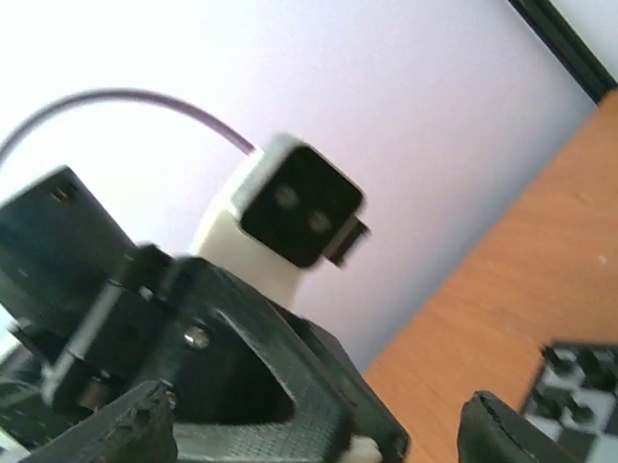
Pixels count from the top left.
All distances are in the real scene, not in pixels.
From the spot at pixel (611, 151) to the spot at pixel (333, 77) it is 37.8 centimeters.
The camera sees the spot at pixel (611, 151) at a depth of 58.2 centimeters.
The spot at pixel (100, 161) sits 63.7 centimeters from the camera.
